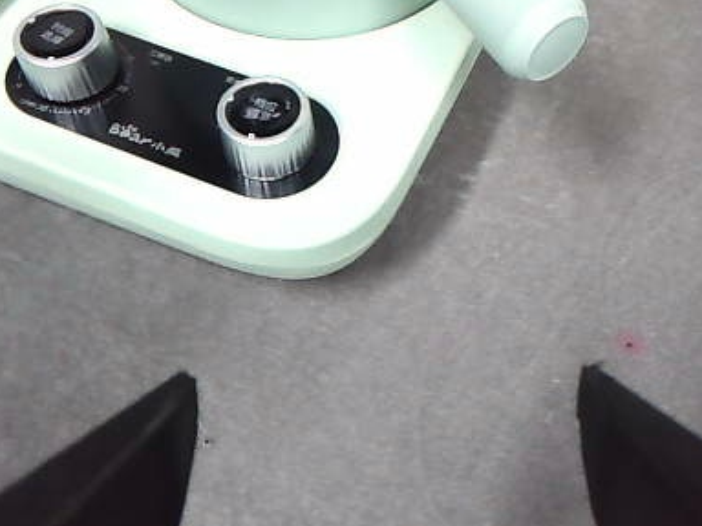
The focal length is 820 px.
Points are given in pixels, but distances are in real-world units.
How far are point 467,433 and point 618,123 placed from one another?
0.553 ft

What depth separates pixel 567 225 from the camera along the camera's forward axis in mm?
350

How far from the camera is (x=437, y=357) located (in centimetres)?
32.2

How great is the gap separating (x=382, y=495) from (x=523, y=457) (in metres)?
0.052

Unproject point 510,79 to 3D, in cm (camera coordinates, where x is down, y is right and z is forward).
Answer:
(-9.0, 7.8, 39.3)

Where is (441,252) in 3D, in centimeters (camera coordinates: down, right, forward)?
(-0.4, 3.8, 34.6)

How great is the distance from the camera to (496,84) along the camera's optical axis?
15.45 inches

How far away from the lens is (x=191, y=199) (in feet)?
0.963

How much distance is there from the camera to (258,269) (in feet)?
0.979

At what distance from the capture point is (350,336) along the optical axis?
32.7cm

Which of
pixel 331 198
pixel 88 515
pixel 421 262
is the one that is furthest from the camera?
pixel 421 262

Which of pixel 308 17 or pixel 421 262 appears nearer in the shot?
pixel 308 17

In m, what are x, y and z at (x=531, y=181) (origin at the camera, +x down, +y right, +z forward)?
(-0.036, 0.080, 0.363)

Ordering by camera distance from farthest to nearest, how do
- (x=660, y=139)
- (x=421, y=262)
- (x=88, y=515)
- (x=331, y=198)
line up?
1. (x=660, y=139)
2. (x=421, y=262)
3. (x=331, y=198)
4. (x=88, y=515)

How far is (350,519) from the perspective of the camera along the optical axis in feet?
0.959

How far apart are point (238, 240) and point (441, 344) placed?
3.64 inches

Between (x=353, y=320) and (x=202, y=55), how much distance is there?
12.3 centimetres

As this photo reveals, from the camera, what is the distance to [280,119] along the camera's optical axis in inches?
11.29

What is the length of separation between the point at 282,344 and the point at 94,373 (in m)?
0.071

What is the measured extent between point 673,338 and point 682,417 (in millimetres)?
32

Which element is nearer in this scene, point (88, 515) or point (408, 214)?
point (88, 515)

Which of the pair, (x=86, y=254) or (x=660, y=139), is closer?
(x=86, y=254)

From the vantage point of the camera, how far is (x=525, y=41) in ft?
0.805
